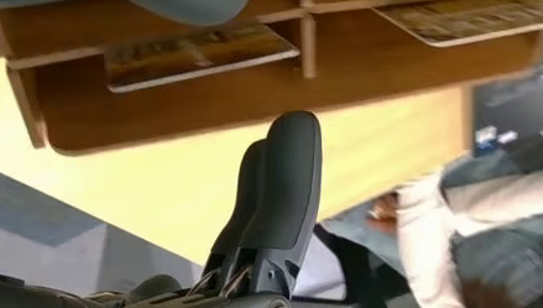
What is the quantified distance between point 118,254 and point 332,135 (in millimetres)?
1066

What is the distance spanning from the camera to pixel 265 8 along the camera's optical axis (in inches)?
7.25

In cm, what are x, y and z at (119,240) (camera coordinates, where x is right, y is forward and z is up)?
(-41.8, 142.4, -23.7)

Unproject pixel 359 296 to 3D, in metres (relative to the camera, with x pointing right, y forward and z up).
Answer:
(0.206, 1.269, -0.338)

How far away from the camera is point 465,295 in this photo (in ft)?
3.090

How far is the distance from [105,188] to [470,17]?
353 mm

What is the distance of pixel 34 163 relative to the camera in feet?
1.310

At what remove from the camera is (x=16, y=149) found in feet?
1.244

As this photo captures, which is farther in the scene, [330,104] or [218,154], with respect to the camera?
[218,154]

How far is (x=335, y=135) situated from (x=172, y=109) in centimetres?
31.8

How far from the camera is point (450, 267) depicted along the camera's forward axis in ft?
3.128

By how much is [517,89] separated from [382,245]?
59.4 cm

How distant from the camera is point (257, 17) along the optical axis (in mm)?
182

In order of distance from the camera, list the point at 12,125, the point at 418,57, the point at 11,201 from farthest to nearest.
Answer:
the point at 11,201, the point at 12,125, the point at 418,57

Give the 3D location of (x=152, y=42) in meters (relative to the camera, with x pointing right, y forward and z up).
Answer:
(-0.039, 0.172, 0.036)

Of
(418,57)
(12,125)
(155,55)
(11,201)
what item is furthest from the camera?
(11,201)

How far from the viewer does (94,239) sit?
7.404 ft

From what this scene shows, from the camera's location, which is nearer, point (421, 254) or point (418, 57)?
point (418, 57)

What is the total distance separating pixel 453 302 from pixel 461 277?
4.6 centimetres

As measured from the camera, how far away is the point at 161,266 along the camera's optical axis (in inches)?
54.44

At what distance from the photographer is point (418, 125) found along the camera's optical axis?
52.3 cm

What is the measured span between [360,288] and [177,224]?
82.5 centimetres

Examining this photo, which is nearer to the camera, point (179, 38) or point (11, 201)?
point (179, 38)
